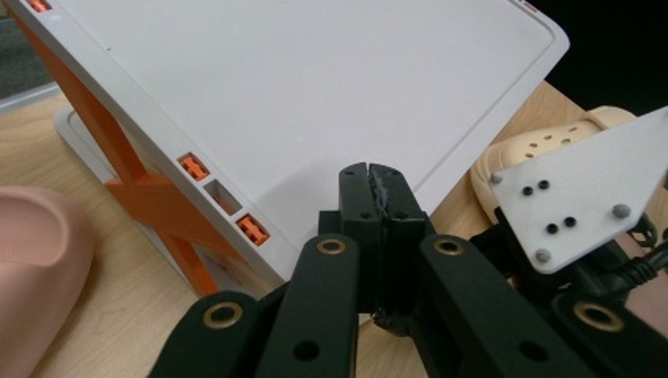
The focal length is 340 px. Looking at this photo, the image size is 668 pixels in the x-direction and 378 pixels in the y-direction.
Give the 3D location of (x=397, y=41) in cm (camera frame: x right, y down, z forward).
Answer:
(3.2, -7.3, 16.9)

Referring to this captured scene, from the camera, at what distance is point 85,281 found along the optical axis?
0.23 meters

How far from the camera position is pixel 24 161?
25.7 centimetres

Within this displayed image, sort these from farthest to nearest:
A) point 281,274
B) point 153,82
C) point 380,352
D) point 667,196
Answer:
1. point 667,196
2. point 380,352
3. point 153,82
4. point 281,274

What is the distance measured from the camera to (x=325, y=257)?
7.0 cm

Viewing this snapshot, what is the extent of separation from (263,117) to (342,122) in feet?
0.10

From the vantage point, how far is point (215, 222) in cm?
10.4

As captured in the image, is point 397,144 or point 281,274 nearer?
point 281,274

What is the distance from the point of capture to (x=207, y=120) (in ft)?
0.38

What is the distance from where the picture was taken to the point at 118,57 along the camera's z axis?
0.12 meters

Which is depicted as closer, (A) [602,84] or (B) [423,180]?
(B) [423,180]

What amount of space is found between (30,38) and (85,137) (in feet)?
0.50

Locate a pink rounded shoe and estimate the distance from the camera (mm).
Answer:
[32, 266], 182 mm

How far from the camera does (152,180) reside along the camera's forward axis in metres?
0.15

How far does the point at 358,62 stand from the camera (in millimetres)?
153

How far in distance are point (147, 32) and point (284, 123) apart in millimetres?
63

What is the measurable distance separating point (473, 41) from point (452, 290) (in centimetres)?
17.1

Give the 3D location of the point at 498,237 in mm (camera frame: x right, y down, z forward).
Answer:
(100, 29, 207)
